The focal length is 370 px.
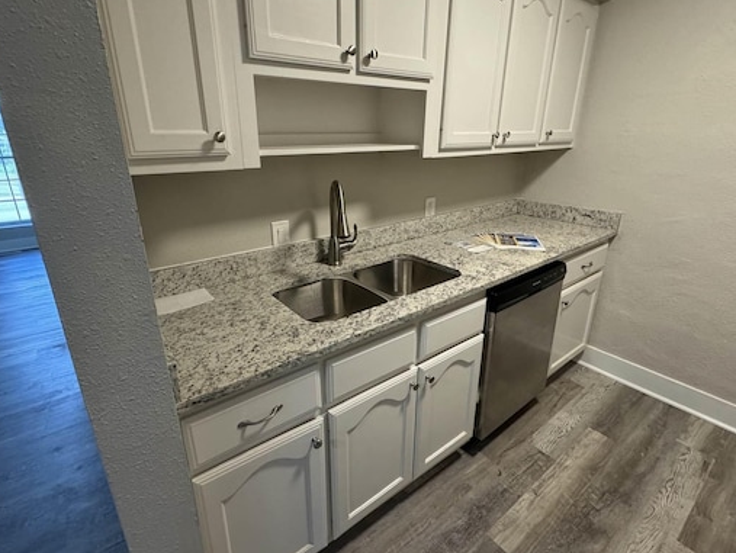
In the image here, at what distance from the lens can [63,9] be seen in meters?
0.44

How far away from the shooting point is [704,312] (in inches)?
79.3

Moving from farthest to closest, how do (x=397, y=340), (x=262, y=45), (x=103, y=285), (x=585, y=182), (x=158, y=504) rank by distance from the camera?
(x=585, y=182) → (x=397, y=340) → (x=262, y=45) → (x=158, y=504) → (x=103, y=285)

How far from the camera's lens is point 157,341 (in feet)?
2.11

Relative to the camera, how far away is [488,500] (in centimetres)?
163

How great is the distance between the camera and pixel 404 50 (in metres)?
1.29

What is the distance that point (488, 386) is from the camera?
168 cm

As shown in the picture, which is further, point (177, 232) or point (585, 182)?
point (585, 182)

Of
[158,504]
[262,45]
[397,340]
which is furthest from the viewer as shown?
[397,340]

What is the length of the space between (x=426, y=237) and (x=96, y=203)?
1.68 metres

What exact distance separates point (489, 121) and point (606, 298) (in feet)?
4.57

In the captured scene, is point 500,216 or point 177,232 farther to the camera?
point 500,216

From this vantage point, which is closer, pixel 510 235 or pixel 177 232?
pixel 177 232

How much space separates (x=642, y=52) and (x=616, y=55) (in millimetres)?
119

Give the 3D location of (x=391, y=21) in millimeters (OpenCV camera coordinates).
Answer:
(75, -859, 1222)

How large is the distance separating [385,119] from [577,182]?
135 cm

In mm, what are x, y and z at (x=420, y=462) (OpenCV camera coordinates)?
(204, 739, 1535)

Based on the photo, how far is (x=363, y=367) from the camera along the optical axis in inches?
45.8

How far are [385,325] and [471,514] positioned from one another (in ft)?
3.27

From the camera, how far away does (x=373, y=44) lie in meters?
1.21

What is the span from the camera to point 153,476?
728 mm

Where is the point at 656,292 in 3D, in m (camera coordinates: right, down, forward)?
(1.59, 0.08, 2.14)

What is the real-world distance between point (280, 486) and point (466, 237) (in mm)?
1494
